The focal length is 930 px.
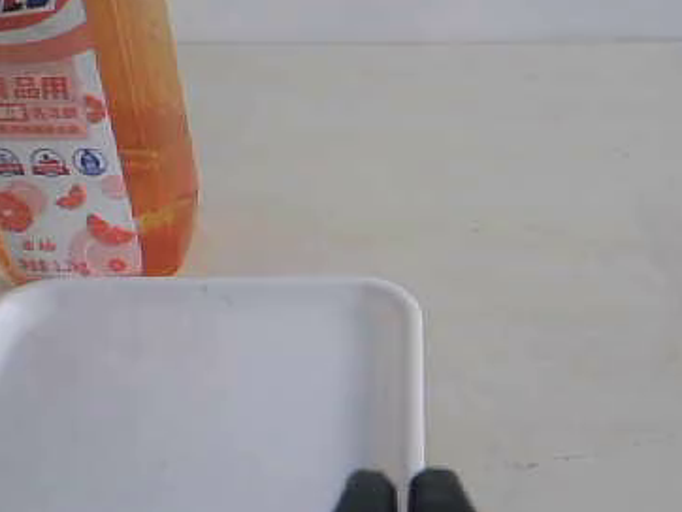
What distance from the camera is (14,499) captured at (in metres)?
0.35

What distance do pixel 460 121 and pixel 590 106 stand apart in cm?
8.5

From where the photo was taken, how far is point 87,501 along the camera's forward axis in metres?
0.34

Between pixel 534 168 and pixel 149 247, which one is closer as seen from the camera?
pixel 149 247

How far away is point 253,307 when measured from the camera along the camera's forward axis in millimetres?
426

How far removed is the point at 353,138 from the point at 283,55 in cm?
13.3

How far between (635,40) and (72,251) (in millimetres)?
436

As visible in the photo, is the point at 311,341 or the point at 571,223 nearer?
the point at 311,341

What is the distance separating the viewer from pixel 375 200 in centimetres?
50.4

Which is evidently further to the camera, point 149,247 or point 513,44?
point 513,44

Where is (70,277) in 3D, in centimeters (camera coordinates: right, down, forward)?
(-11.9, 1.0, 42.6)

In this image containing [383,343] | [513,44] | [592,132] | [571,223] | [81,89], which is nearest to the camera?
[81,89]

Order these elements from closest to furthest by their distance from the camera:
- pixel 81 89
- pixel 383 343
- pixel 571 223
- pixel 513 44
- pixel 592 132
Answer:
pixel 81 89 → pixel 383 343 → pixel 571 223 → pixel 592 132 → pixel 513 44

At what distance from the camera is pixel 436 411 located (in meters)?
0.37

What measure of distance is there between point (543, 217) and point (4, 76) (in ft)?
0.87

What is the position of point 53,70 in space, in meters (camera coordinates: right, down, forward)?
(-0.102, -0.066, 0.345)

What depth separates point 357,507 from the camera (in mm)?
103

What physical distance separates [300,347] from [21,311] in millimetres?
123

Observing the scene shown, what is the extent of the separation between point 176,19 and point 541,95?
262 millimetres

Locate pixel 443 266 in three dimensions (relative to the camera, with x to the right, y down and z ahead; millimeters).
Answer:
(50, 5, 451)

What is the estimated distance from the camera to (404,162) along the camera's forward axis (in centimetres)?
53.5

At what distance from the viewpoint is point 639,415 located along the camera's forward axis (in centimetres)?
36.3

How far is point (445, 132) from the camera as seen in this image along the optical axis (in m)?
0.56
